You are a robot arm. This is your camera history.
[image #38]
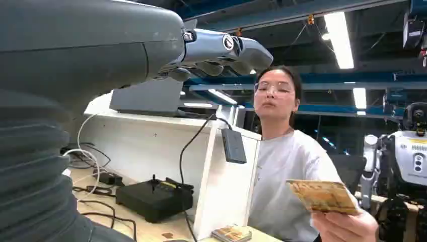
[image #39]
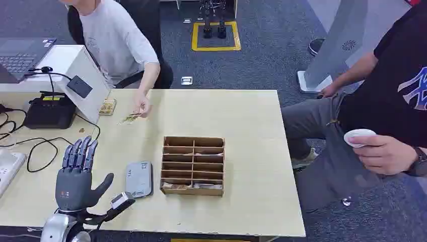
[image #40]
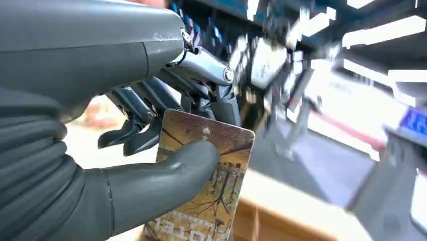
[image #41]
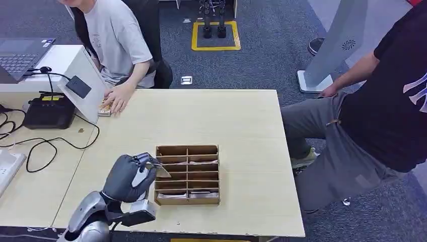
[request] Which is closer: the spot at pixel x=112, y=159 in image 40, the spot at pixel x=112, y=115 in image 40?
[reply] The spot at pixel x=112, y=159 in image 40
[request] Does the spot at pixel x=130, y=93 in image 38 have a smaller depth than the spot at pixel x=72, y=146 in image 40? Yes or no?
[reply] No
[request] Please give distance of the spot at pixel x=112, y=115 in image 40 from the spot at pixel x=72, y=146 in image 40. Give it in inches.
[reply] Roughly 5.6 in
